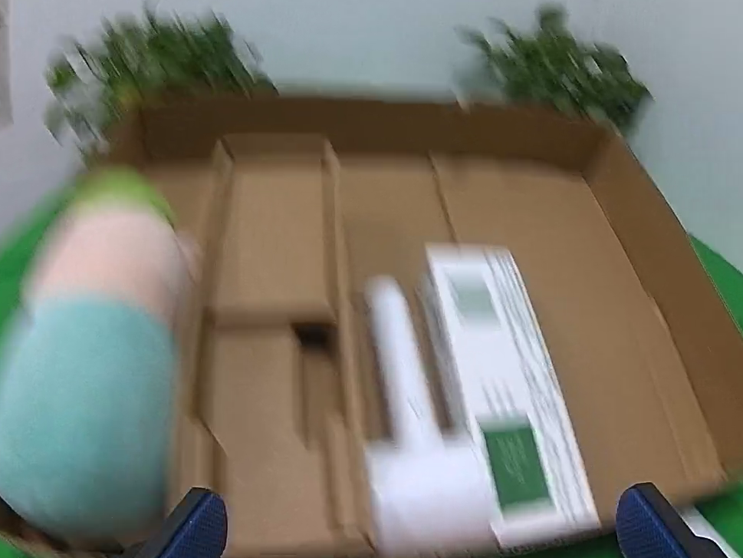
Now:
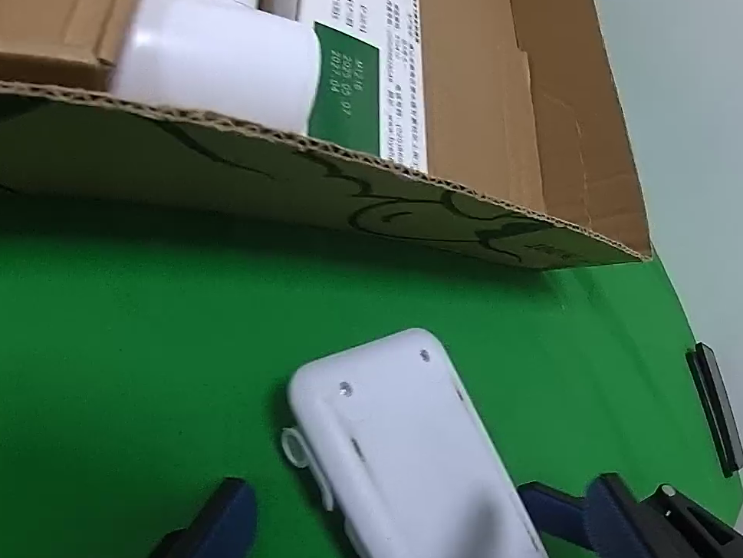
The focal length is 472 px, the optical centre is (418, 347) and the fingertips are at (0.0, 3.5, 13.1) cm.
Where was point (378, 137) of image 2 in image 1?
[549, 496]
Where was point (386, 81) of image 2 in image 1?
[542, 443]
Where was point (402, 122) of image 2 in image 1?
[564, 470]
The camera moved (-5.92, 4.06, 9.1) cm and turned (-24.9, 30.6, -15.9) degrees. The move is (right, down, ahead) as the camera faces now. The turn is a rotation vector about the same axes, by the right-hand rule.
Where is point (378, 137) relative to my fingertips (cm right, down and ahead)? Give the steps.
In image 1: (549, 496)
Lens distortion: too large to triangulate
Depth ≈ 16.0 cm
Right of the camera ≈ -1.5 cm
Down from the camera ≈ -7.7 cm
Offset = (right, down, depth) - fingertips = (-1.5, -7.7, 16.0) - (0.0, 3.5, 13.1) = (-1.5, -11.2, 2.9) cm
Between the fingers? no
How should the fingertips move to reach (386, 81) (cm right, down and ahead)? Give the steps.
In image 1: (542, 443)
Lens distortion: too large to triangulate
Depth ≈ 16.3 cm
Right of the camera ≈ -1.3 cm
Down from the camera ≈ -10.4 cm
Offset = (right, down, depth) - fingertips = (-1.3, -10.4, 16.3) - (0.0, 3.5, 13.1) = (-1.3, -13.9, 3.2) cm
Between the fingers? no
